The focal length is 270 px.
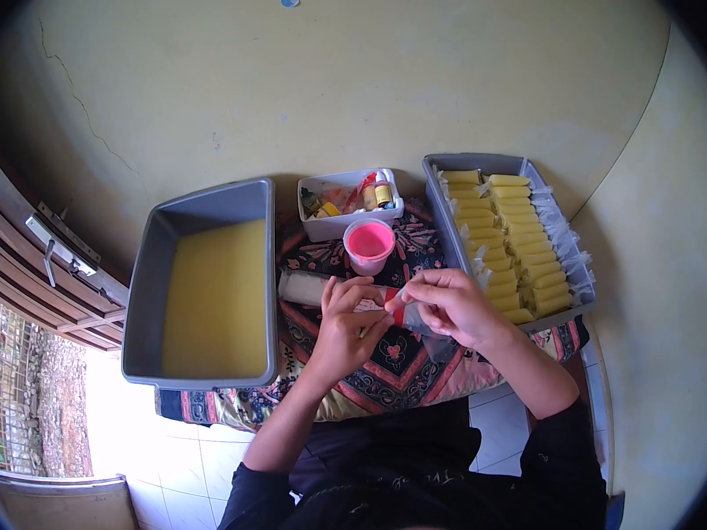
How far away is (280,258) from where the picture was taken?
21.53 inches

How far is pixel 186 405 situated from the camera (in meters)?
0.396

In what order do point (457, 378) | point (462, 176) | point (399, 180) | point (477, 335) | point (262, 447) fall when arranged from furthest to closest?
point (399, 180) → point (462, 176) → point (457, 378) → point (262, 447) → point (477, 335)

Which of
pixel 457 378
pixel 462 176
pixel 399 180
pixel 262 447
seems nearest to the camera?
pixel 262 447

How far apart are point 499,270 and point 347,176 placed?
0.362m

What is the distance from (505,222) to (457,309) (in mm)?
356

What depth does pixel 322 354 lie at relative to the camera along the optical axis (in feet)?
1.019

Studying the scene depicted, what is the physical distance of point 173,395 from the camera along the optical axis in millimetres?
403

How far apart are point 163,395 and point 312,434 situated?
13.26 inches

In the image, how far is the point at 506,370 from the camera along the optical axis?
288 millimetres

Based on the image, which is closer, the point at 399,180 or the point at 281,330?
the point at 281,330

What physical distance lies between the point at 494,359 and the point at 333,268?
34.6cm

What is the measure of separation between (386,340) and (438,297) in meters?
0.214

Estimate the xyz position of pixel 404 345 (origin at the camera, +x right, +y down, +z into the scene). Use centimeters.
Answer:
(9.3, 14.4, 46.8)

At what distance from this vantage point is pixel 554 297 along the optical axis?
0.430 meters

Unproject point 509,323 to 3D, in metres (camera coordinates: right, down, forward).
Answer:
(0.181, 0.065, 0.271)

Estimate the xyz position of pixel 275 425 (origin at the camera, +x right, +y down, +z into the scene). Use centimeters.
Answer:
(-10.5, 22.0, 31.3)

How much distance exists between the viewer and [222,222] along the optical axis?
554 millimetres

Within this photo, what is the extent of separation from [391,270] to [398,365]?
18.4 centimetres

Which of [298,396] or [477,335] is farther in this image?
[298,396]

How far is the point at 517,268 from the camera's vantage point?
0.474 m

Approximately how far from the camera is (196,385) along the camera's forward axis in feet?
1.019

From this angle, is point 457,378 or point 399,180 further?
point 399,180
